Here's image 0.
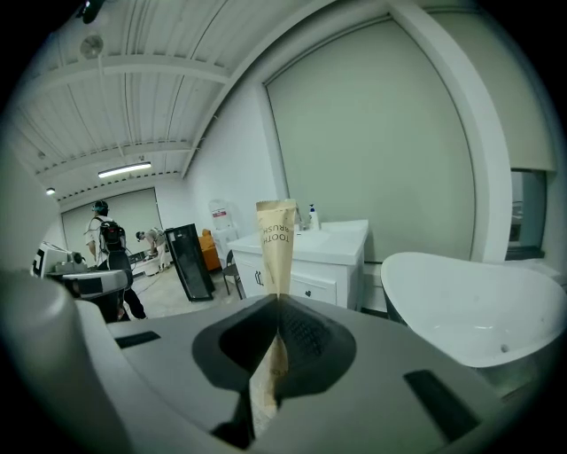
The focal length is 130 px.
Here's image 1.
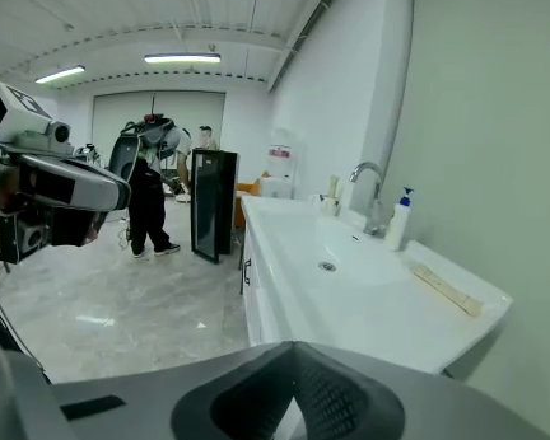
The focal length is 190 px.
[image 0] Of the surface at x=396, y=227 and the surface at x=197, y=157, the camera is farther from the surface at x=197, y=157.
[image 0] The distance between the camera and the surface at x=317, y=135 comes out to 1.02 m.
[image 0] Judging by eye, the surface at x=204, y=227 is 3.07 m from the camera.
